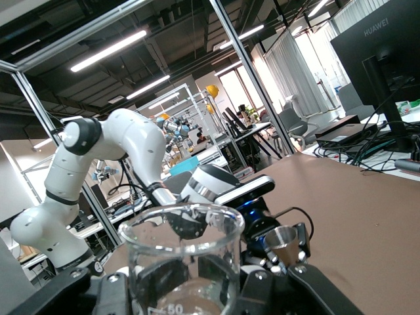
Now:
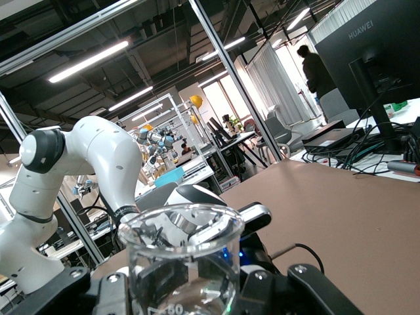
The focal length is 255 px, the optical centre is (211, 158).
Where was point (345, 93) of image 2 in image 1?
[359, 89]
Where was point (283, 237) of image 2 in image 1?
hidden
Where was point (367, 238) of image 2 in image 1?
[365, 232]
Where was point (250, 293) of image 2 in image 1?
on the gripper
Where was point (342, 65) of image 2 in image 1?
[357, 62]
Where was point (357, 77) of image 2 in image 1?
[370, 75]
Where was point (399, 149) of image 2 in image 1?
[410, 148]
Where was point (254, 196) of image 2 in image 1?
hidden
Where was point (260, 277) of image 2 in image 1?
on the gripper
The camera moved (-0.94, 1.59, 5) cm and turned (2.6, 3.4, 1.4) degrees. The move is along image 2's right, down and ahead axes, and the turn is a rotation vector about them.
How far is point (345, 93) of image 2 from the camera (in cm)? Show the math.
In image 1: (359, 89)
Lens distortion: small
Corrected for the turn = (359, 89) rotated by (-2.6, -3.4, -1.4) degrees = (336, 100)
Disparity in x = 336 - 345 = -9 px, too small to triangulate
Depth by eye ≈ 104.7 cm
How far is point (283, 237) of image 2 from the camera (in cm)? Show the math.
In image 1: hidden, so can't triangulate
Depth by eye ≈ 68.6 cm
